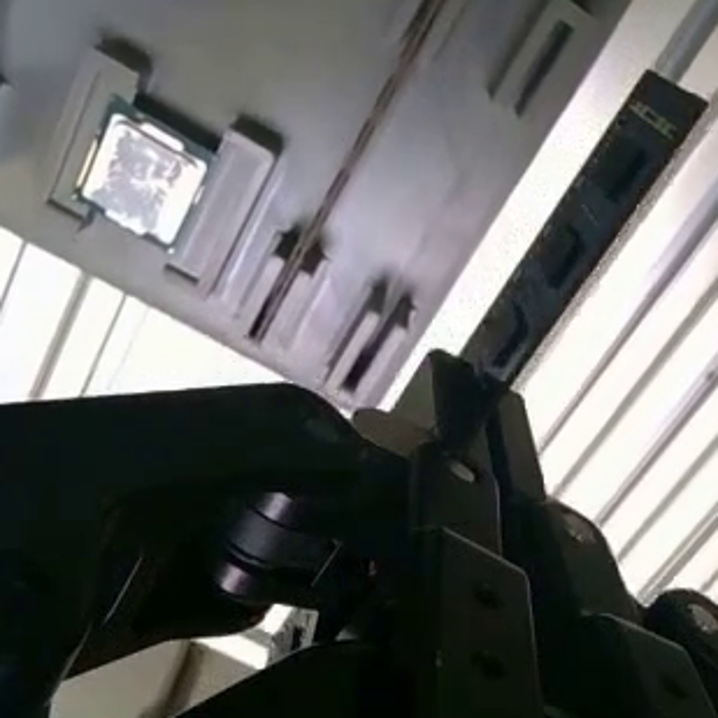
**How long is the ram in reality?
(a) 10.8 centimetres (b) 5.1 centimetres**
(b) 5.1 centimetres

